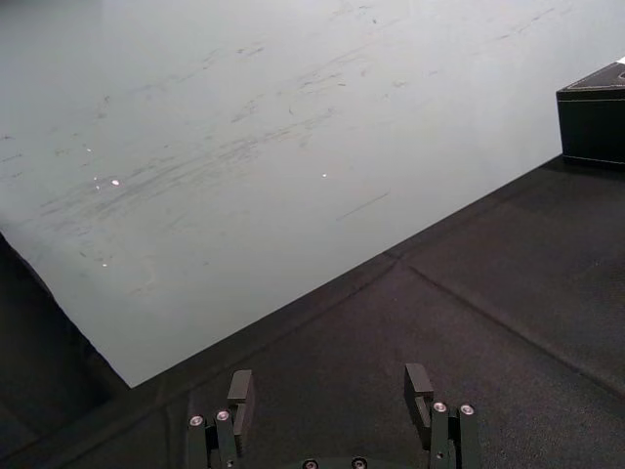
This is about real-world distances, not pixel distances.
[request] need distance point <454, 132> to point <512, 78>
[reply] 15.7 centimetres.
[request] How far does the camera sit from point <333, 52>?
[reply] 63.5 centimetres.
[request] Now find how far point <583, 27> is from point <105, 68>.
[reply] 87.7 centimetres.
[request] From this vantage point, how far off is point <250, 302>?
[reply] 72.1 centimetres.
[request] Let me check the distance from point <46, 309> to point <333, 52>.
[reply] 62.5 centimetres.
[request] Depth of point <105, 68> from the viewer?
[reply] 57.4 centimetres.
